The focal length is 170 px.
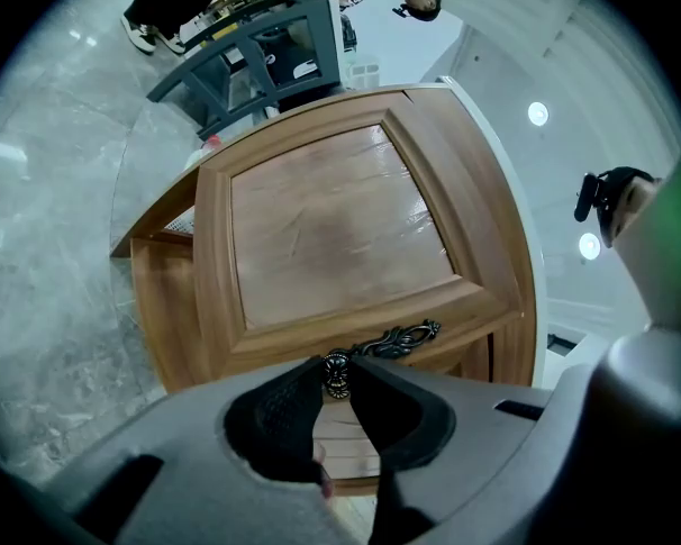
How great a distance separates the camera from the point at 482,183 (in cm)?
13.6

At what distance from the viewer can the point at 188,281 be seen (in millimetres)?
330

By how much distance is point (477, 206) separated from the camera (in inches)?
5.41

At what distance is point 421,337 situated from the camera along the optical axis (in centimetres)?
12.3

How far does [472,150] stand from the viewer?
13.9cm
